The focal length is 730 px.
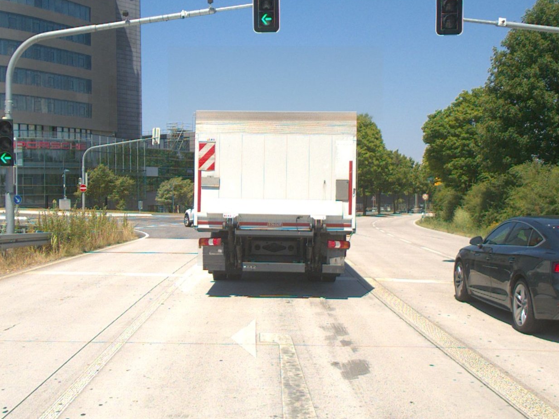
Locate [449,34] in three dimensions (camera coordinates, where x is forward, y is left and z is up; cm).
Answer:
(1772, -409, 402)

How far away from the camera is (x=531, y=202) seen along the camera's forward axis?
36.6m

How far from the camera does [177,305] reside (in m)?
10.6

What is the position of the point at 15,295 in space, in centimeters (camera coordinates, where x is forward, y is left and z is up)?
(1156, 421, -130)

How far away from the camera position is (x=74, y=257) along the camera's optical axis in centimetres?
1914

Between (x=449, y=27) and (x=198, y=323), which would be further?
(x=449, y=27)

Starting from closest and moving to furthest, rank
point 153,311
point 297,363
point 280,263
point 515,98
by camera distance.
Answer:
point 297,363 < point 153,311 < point 280,263 < point 515,98

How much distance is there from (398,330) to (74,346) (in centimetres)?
382

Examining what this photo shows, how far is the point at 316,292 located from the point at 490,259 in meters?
3.09

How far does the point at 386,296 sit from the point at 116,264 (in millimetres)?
7511

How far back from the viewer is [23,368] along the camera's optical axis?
6.57 meters

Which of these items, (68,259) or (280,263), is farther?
(68,259)

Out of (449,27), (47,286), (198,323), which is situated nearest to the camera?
(198,323)

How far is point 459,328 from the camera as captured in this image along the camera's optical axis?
9.17 m

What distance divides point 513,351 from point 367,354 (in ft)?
5.27

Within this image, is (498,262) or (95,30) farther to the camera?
(95,30)

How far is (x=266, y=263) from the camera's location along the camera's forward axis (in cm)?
1170

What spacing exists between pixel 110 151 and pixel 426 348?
58.1 m

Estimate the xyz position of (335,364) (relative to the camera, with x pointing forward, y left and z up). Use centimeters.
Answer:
(702, -53, -141)

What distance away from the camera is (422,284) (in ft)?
46.4

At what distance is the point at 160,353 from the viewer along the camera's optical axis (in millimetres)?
7328

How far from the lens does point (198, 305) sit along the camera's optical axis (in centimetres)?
1073

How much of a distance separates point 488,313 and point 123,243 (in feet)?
56.1
